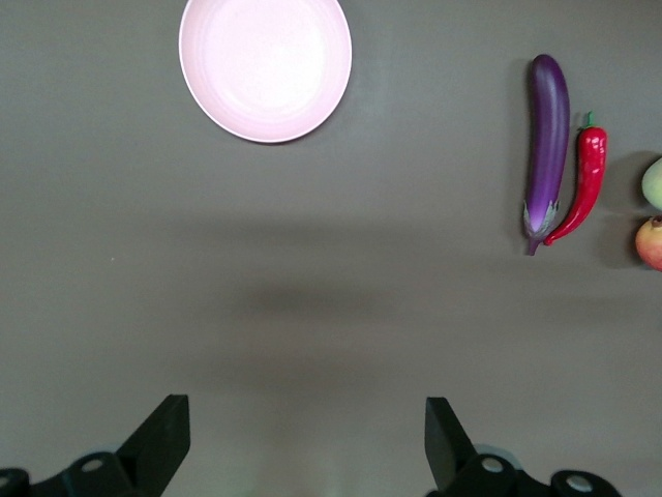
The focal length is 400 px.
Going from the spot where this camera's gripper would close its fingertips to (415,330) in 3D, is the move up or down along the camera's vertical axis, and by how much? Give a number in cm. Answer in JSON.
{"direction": "down", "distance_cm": 5.0}

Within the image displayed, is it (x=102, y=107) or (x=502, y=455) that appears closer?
(x=102, y=107)

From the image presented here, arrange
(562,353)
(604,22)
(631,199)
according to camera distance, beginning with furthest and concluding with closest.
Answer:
(562,353)
(631,199)
(604,22)

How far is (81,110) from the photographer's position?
488 mm

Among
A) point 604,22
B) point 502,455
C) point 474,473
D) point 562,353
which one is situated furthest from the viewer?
point 502,455

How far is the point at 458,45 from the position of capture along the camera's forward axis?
1.598 feet

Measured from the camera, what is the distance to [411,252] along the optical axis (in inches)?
21.67

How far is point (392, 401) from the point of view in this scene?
60.8 centimetres

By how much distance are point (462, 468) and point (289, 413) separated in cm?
54.0

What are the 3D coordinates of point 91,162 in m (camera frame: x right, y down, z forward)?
(-0.308, -0.115, 0.504)

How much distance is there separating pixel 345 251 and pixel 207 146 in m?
0.224

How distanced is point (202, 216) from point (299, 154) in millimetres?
152

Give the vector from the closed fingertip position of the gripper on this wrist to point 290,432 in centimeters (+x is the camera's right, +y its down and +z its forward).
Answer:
(-5.8, 21.4, 45.1)

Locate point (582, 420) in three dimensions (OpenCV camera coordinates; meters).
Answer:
(0.395, 0.266, 0.631)

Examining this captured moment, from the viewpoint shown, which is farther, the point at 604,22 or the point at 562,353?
the point at 562,353

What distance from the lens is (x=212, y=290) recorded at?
0.553 meters

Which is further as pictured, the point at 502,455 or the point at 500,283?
the point at 502,455

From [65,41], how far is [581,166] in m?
0.657

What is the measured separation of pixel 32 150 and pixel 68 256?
0.139 metres

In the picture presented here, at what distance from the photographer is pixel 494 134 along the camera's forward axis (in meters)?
0.516

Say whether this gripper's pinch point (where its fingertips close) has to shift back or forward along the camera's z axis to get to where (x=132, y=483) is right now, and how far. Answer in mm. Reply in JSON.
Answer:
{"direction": "back", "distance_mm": 57}

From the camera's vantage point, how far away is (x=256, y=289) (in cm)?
55.5

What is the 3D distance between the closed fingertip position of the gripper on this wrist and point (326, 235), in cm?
38.5

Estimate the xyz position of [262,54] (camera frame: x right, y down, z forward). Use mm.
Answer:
(-85, -236, 473)

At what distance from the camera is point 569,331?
1.940 ft

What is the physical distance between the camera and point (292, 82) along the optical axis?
0.482 meters

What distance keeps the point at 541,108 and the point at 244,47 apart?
1.195 ft
